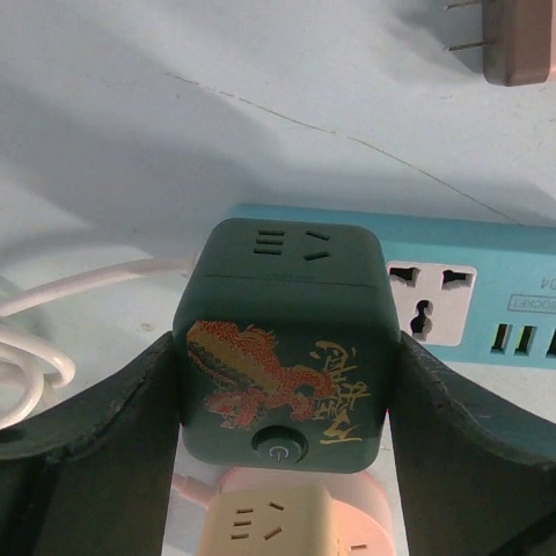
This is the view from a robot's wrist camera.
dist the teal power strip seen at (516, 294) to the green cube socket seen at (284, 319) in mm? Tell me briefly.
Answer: Roughly 106 mm in a straight line.
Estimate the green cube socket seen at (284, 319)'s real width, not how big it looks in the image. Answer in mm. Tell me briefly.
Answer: Best guess: 53 mm.
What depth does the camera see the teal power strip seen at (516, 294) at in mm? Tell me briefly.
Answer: Somewhere near 183 mm.
